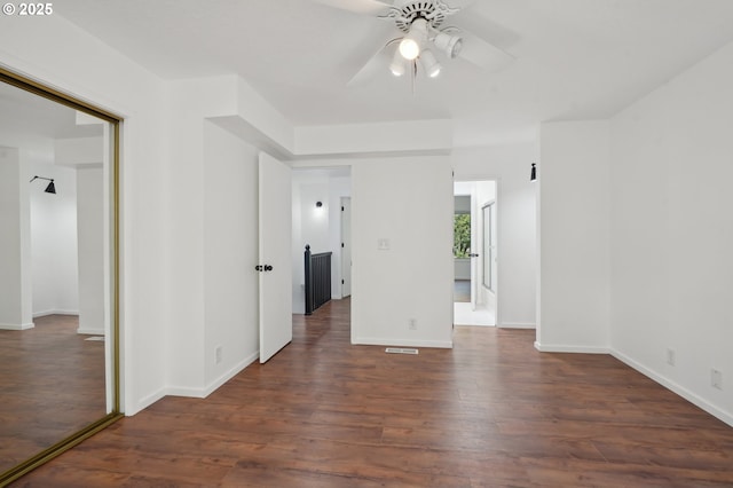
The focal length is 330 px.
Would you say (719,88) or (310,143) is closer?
(719,88)

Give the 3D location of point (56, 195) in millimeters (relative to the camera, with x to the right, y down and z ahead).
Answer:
(-1839, -289, 1984)

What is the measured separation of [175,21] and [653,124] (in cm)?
360

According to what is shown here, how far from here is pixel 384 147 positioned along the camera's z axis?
3514 millimetres

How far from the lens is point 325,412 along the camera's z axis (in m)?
2.28

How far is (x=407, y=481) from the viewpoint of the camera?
162cm

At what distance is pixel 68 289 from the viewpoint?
2.15 metres

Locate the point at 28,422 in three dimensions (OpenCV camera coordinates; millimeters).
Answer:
(-1926, 1013, 1902)

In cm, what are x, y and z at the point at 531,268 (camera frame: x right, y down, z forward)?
(222, 33, 448)

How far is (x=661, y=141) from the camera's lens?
2.71 metres

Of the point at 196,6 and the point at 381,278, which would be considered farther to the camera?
the point at 381,278

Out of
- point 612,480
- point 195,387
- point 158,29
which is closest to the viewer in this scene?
point 612,480

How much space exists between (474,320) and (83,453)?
4.53 meters

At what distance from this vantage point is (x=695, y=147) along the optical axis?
2383 millimetres

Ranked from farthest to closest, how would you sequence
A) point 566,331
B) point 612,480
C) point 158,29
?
point 566,331 > point 158,29 > point 612,480

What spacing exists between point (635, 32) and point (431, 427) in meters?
2.70

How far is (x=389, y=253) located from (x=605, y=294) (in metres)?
2.26

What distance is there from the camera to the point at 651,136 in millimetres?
2828

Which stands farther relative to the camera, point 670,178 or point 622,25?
point 670,178

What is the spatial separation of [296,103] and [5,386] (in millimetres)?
2692

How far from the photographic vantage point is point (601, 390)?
262 cm

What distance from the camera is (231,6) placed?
5.73 feet

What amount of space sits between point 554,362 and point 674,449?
4.47ft
